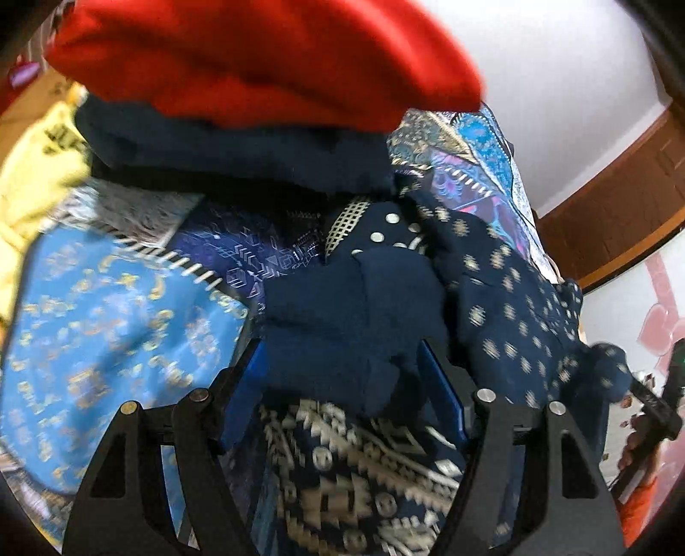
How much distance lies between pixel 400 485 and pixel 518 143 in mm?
1929

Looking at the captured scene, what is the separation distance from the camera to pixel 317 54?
84mm

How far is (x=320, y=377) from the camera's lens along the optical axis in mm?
123

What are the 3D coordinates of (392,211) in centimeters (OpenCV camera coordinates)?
(3.5, -4.6, 18.1)

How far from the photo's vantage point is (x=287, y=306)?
0.128 metres

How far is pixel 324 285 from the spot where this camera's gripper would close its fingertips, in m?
0.032

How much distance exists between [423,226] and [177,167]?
0.173m

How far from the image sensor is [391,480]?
10.2cm

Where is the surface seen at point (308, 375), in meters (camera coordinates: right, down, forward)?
(-0.017, 0.049, 0.123)

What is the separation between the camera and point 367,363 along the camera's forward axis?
0.410 ft

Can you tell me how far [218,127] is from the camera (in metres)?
0.111

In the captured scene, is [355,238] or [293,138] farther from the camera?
[355,238]

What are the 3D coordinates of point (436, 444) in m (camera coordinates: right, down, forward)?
(0.051, 0.090, 0.114)

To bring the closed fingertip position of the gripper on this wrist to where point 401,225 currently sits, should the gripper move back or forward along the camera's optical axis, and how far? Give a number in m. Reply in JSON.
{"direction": "forward", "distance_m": 0.045}

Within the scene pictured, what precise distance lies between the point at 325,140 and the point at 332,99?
0.111 ft

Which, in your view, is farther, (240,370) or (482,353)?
(482,353)

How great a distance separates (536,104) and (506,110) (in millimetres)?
230

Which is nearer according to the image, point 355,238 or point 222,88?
point 222,88

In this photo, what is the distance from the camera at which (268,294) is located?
12.8cm

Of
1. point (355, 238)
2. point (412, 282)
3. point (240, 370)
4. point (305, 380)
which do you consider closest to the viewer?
point (240, 370)

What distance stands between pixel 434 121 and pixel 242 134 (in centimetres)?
30.6

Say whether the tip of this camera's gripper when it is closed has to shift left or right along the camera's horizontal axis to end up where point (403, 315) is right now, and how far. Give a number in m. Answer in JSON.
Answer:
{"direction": "right", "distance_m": 0.032}

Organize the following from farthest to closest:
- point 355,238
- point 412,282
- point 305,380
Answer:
point 355,238 → point 412,282 → point 305,380

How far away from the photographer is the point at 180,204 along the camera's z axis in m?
0.177

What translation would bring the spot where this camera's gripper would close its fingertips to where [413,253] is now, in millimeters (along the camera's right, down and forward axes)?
(45, -49, 31)

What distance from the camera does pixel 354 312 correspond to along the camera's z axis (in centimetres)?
13.2

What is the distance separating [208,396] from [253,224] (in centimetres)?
15.7
